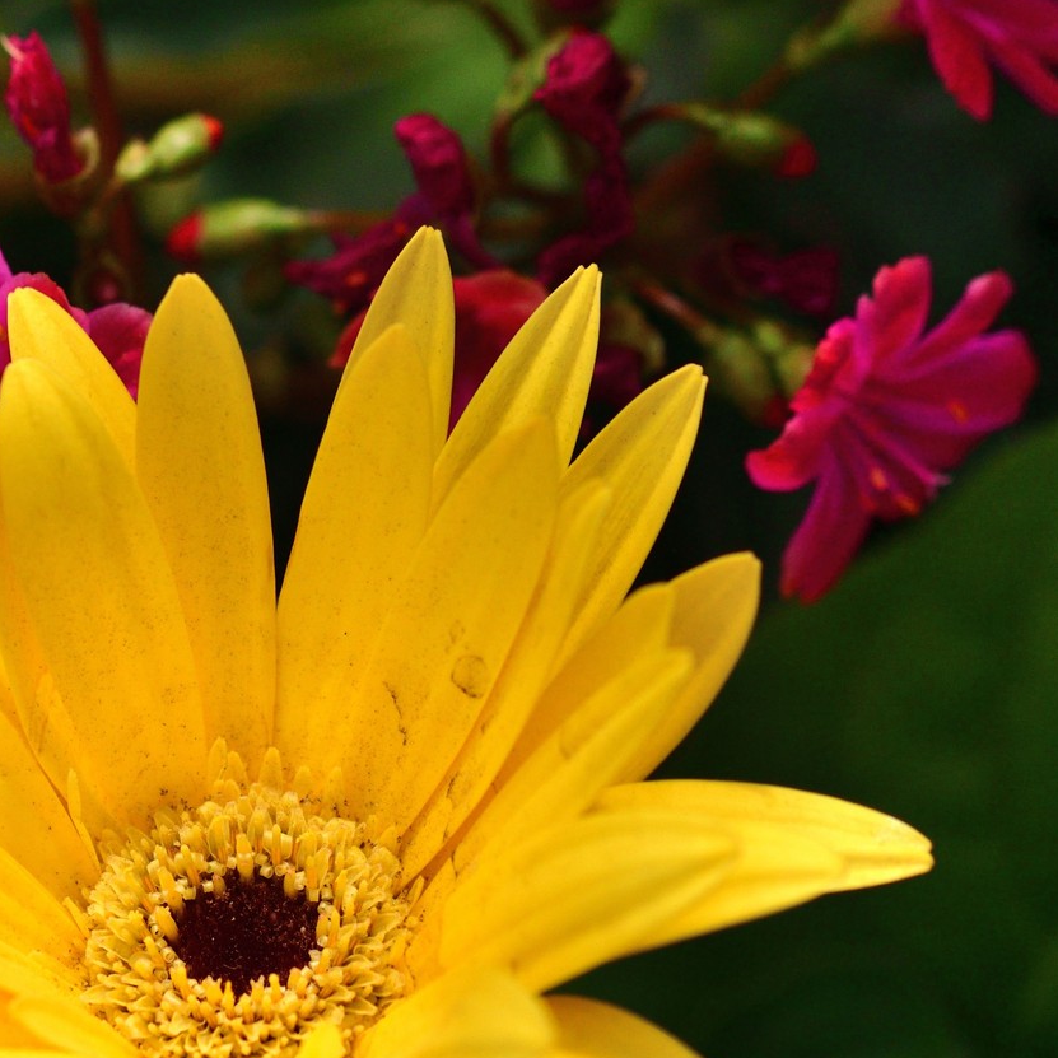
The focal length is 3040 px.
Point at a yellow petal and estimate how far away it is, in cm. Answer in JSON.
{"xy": [211, 506], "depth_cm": 19.7}
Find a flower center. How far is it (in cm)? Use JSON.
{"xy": [243, 928], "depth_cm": 21.9}
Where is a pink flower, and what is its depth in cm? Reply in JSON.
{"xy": [891, 413], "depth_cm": 20.1}
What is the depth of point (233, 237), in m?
0.209
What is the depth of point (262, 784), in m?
0.217
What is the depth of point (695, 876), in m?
0.169
